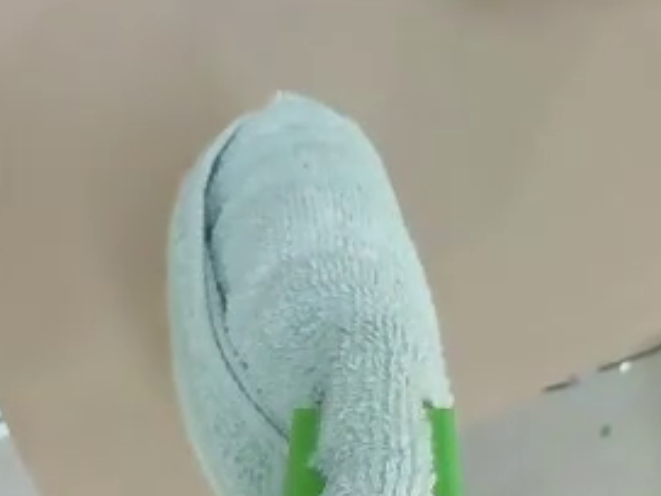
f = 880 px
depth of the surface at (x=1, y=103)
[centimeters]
48.4 centimeters
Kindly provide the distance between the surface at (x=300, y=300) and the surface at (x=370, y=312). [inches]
0.5 inches
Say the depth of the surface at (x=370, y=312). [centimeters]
15.7 centimeters
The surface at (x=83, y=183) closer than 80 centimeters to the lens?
Yes
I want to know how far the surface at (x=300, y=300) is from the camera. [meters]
0.163 meters
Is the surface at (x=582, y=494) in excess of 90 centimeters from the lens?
Yes
